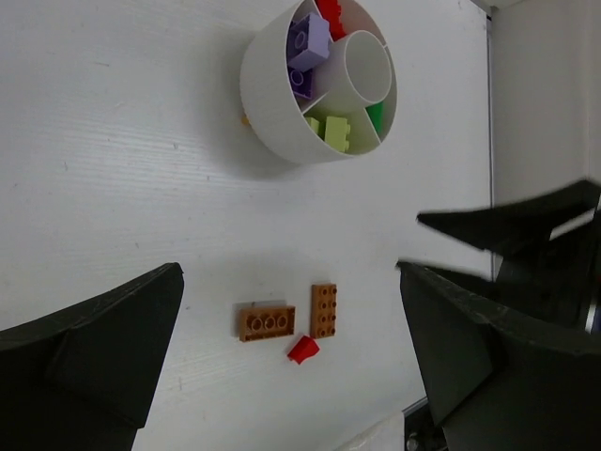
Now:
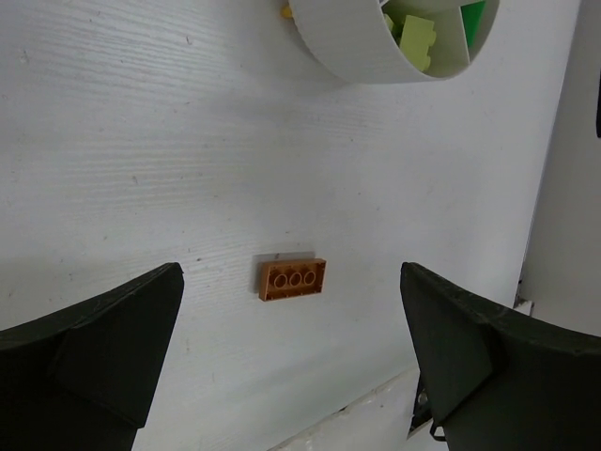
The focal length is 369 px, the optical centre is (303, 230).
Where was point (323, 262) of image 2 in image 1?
[293, 308]
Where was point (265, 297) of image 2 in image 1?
[244, 338]
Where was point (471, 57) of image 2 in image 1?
[381, 138]
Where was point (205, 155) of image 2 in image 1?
[189, 225]
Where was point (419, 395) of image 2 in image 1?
[407, 441]
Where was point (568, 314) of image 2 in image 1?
hidden
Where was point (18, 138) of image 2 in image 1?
[56, 220]
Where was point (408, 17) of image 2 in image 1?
[328, 117]
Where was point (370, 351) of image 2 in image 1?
[349, 393]
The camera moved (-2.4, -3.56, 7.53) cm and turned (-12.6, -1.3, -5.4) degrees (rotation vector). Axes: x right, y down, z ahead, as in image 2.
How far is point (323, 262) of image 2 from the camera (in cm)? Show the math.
Same point in image 1: (293, 308)
Lens distortion: small
Without the rotation = (293, 308) rotated by (12.6, 1.3, 5.4) degrees = (298, 225)
Shift in y = 225 - 262 = -37 px
Pixels from centre = 225 - 230 = -5 px
Depth = (focal length * move down - pixels from centre * move ahead) / shift = (369 * (-3.56) - (-5) * 7.53) / (-37) = (-1313.64 - (-37.65)) / (-37) = -1275.99 / (-37) = 34.5 cm
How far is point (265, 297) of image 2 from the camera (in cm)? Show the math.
Same point in image 1: (244, 338)
Lens distortion: small
Without the rotation = (244, 338) rotated by (12.6, 1.3, 5.4) degrees = (249, 249)
Shift in y = 249 - 297 = -48 px
Pixels from centre = 249 - 230 = 19 px
Depth = (focal length * move down - pixels from centre * move ahead) / shift = (369 * (-3.56) - 19 * 7.53) / (-48) = (-1313.64 - 143.07) / (-48) = -1456.71 / (-48) = 30.3 cm
